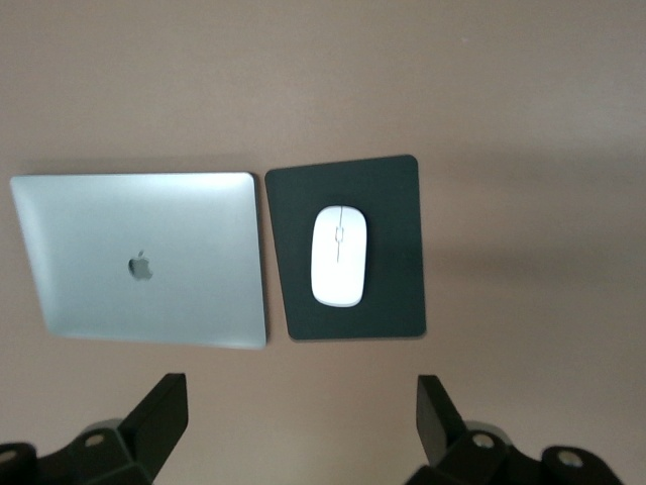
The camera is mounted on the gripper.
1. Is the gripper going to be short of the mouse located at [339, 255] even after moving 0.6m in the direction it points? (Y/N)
N
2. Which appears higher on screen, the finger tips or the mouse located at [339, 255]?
The mouse located at [339, 255]
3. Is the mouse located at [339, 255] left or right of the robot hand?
Right
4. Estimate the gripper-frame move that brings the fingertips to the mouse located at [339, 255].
Right: 0.024m, up: 0.031m, forward: 0.261m
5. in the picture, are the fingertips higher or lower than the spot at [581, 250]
Lower
